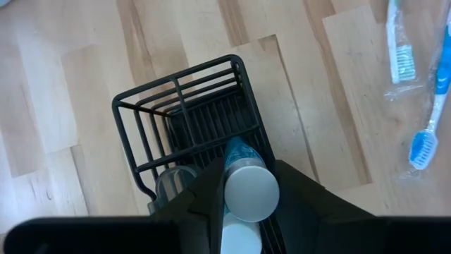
what is distance between the point at (329, 86) and the point at (139, 198)
(in cm) A rough figure will do. Use a full sentence. -> The distance of the point at (329, 86) from the point at (139, 198) is about 22 cm.
What's the depth of the white cap near (248, 185) in this frame (cm)? A rough figure will do. Use a full sentence. -> Seen from the camera, the white cap near (248, 185) lies at a depth of 8 cm.
Let me know whether the point at (432, 191) is farther from the camera than 15 cm. -> Yes
What's the straight distance from the white cap near (248, 185) over to the point at (121, 144) (cm)? A rough figure will do. Use a full sentence. -> The real-world distance between the white cap near (248, 185) and the point at (121, 144) is approximately 20 cm.
I wonder if the point at (401, 206) is further away from the camera than the point at (121, 144). -> No
Is the point at (328, 146) in excess of 40 cm from the lens? -> No
Give me the depth of the point at (139, 198). (in cm) A rough figure will do. Use a full sentence. -> The point at (139, 198) sits 24 cm from the camera.
How far does the point at (329, 86) lie from the point of view of this shot (cm)? A rough figure will do. Use a full sentence. -> In this image, the depth of the point at (329, 86) is roughly 22 cm.
